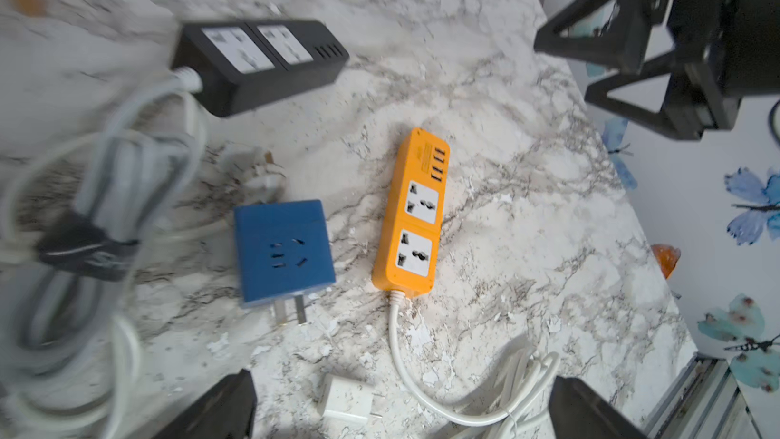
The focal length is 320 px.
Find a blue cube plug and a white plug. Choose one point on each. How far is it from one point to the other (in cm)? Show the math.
Blue cube plug: at (280, 231), depth: about 21.9 cm
White plug: at (346, 401), depth: about 23.8 cm
Difference in the image plane: about 12.7 cm
Depth difference = 23.8 - 21.9 = 1.9 cm
Straight-line distance = sqrt(difference in the image plane^2 + depth difference^2) = sqrt(12.7^2 + 1.9^2) = 12.8 cm
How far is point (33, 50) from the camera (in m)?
0.236
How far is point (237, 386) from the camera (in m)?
0.091
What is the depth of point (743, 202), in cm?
48.6
